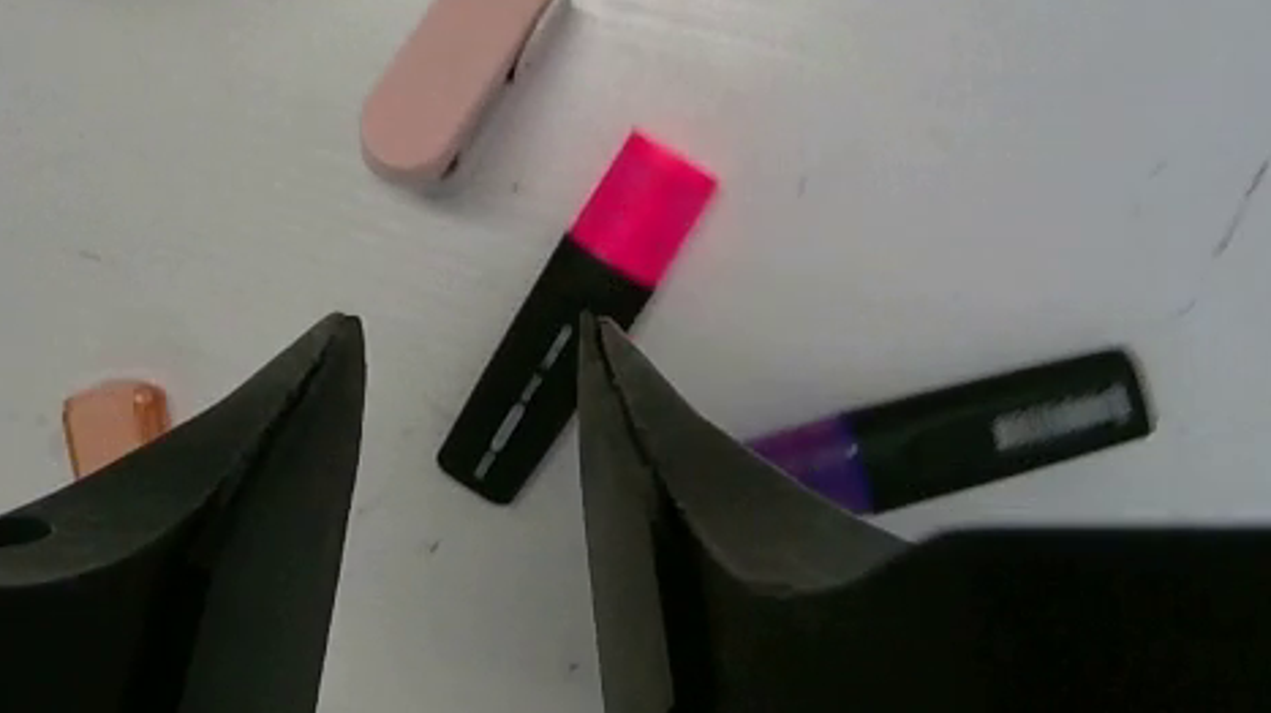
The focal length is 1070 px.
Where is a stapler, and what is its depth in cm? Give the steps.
Pixel: (458, 72)
Edges: (408, 38), (498, 99)
Apparent span = √((498 - 408)² + (99 - 38)²) = 109 px
True span ≈ 2.5 cm
Depth = focal length × true span / apparent span = 1070 × 2.5 / 109 = 24.5 cm
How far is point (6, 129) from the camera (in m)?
0.305
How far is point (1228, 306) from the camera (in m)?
0.270
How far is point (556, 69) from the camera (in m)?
0.285
